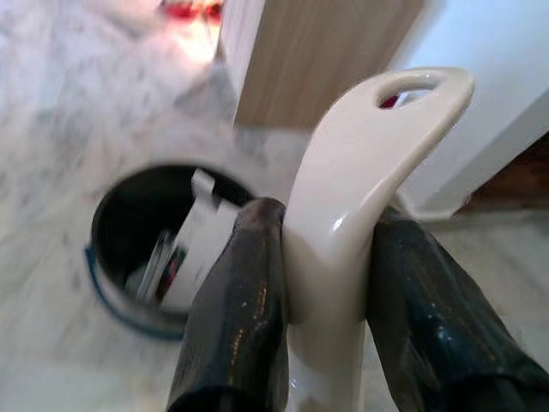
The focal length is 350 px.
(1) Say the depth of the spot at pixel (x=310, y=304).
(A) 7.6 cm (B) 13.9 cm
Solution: A
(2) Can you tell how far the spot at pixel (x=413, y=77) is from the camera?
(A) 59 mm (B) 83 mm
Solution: B
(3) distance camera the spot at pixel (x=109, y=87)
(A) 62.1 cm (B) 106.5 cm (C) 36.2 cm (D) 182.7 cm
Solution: B
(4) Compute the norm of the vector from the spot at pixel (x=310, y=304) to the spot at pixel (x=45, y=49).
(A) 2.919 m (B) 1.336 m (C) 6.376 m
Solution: B
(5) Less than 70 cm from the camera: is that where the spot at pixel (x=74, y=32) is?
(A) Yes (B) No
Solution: B
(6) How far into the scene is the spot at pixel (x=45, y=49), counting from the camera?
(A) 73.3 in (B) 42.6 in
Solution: B
